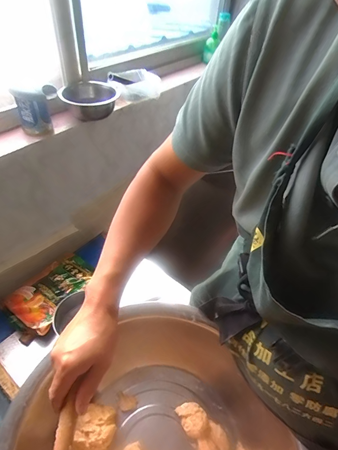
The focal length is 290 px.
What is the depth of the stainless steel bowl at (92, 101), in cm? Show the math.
Edges: (59, 99), (118, 91)
Physical span ≈ 19.9 cm
Apparent span = √((118 − 59)² + (99 − 91)²) = 60 px
Depth = focal length × physical span ÷ apparent span = 290 × 19.9 ÷ 60 = 96.2 cm
